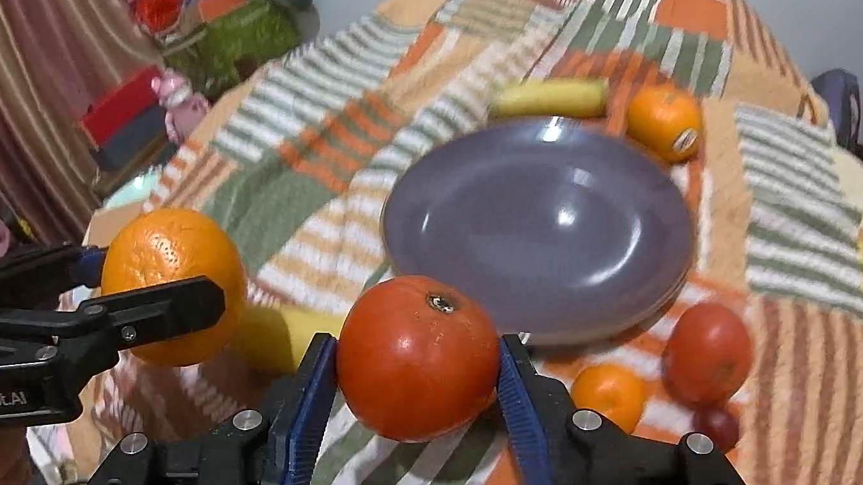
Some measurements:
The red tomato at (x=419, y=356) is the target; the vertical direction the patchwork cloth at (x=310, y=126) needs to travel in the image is down.
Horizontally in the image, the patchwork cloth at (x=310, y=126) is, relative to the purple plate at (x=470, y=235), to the left.
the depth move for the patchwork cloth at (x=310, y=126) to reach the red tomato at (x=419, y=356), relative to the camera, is closer
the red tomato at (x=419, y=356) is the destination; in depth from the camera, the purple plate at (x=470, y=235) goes closer
